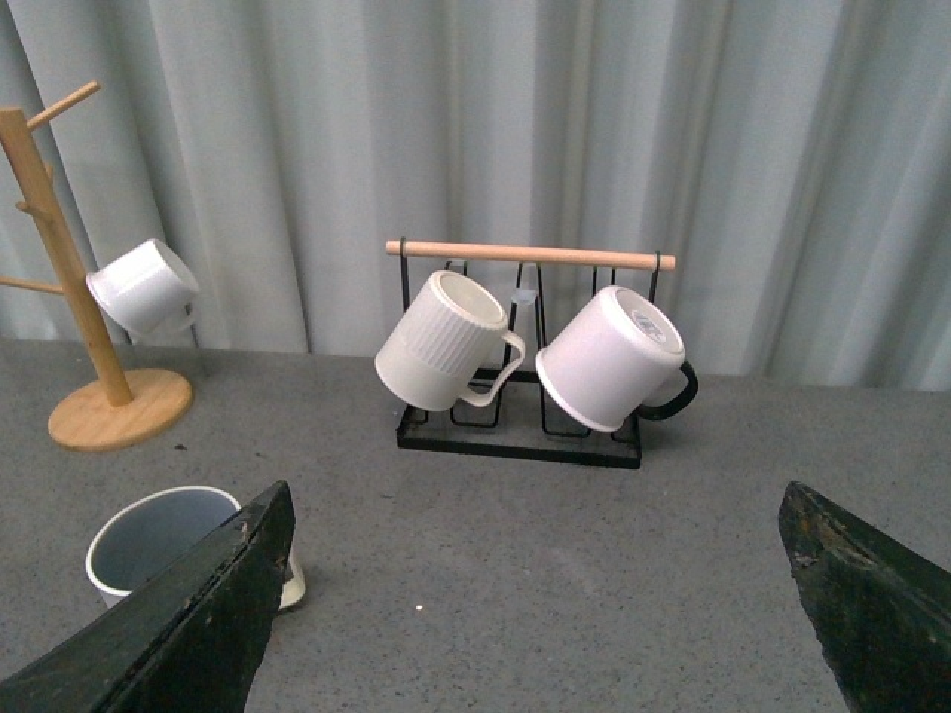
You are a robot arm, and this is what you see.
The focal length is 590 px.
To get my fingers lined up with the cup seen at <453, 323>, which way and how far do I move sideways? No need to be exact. 1 inch to the left
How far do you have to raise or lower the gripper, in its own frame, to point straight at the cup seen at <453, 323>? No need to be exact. down by 5 inches
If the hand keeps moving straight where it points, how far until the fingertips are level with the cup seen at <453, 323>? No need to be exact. 14 inches
